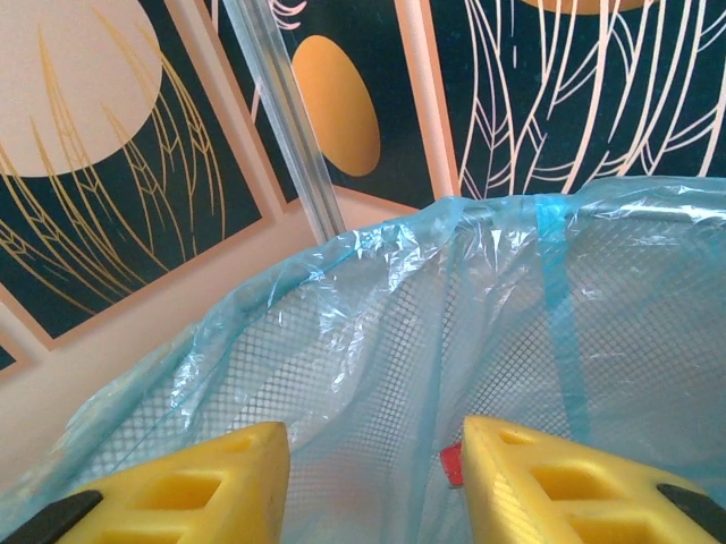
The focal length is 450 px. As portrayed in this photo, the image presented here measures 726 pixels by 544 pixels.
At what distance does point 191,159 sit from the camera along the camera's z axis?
0.577 metres

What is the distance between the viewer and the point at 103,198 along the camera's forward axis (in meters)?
0.530

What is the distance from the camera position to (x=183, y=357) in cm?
15.6

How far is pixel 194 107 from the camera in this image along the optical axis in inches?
22.01

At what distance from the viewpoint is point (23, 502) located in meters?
0.117

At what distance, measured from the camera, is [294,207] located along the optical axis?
0.691 metres

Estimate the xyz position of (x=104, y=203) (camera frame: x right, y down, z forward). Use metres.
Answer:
(-0.308, -0.088, 0.532)

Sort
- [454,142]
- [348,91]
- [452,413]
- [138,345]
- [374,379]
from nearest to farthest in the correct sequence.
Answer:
[374,379] < [452,413] < [454,142] < [348,91] < [138,345]

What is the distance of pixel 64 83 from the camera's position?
473 millimetres

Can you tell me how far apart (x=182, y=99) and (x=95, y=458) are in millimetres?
519

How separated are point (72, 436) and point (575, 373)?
198mm

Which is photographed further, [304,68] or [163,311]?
[163,311]

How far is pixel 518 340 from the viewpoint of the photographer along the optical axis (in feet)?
0.647

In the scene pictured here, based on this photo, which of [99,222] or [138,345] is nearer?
[99,222]

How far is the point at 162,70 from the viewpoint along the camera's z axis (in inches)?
20.69

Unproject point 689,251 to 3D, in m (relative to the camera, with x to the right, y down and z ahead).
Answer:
(0.108, -0.009, 0.147)

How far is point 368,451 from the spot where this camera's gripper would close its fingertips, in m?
0.126

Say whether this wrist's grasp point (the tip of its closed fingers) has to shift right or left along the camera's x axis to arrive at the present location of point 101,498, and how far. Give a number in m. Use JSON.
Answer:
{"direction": "left", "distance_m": 0.039}

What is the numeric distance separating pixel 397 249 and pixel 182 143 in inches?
19.02

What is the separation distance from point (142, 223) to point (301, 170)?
9.05 inches

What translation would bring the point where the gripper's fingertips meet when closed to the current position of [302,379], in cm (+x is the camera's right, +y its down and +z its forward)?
(-2.6, 0.6, 8.5)

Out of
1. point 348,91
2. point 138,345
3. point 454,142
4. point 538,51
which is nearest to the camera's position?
point 538,51

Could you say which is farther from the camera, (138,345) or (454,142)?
(138,345)

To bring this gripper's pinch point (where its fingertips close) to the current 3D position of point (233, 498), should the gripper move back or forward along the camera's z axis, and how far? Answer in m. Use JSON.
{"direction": "back", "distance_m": 0.031}

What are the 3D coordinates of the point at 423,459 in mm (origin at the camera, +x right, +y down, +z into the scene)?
(32, 95, 232)

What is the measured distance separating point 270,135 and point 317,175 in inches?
3.43

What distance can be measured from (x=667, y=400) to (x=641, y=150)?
7.78 inches
